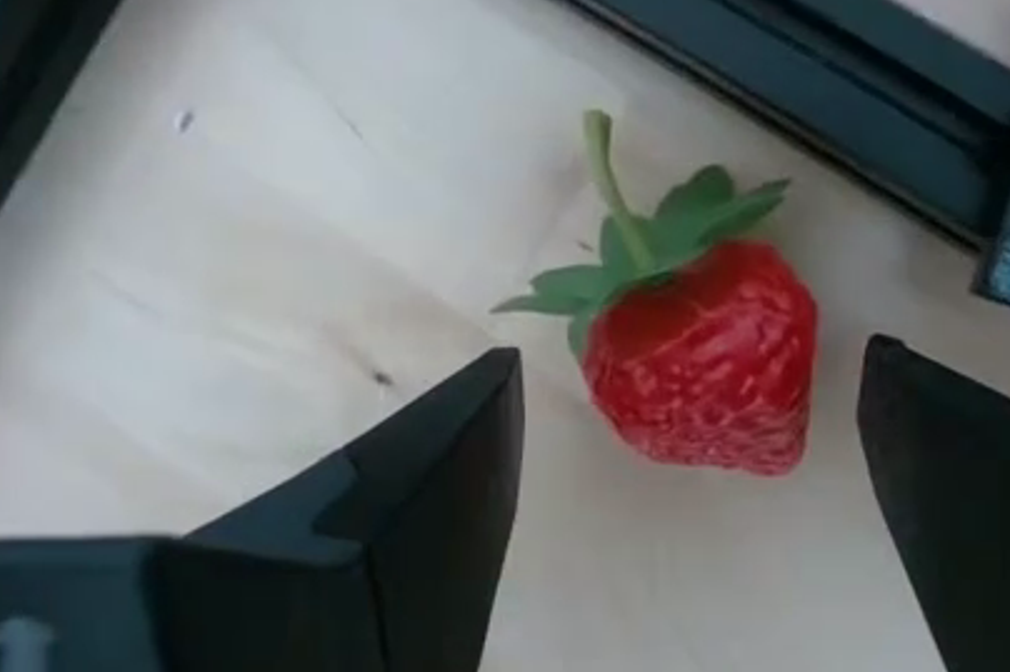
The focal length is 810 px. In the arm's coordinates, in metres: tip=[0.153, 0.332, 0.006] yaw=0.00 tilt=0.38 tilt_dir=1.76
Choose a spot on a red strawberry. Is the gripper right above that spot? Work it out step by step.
Red strawberry: at (706, 353)
Spot straight below the gripper: (685, 378)
Gap right in the picture ≈ 0.003 m
Gap up in the picture ≈ 0.005 m
Picture right, in the arm's axes = (cos(yaw), sin(yaw)) = (cos(0.00), sin(0.00)) = (1.000, 0.000)
Picture up, in the arm's axes = (-sin(yaw), cos(yaw)) = (0.000, 1.000)
Move = gap right * picture right + gap up * picture up = 0.003 * (1.000, 0.000) + 0.005 * (0.000, 1.000) = (0.003, 0.005) m
New position = tip + move = (0.153, 0.332) + (0.003, 0.005) = (0.156, 0.337) m
Distance to move = sqrt(0.003^2 + 0.005^2) = 0.006 m
Lined up (within 0.02 m)? 0.006 < 0.02, so yes
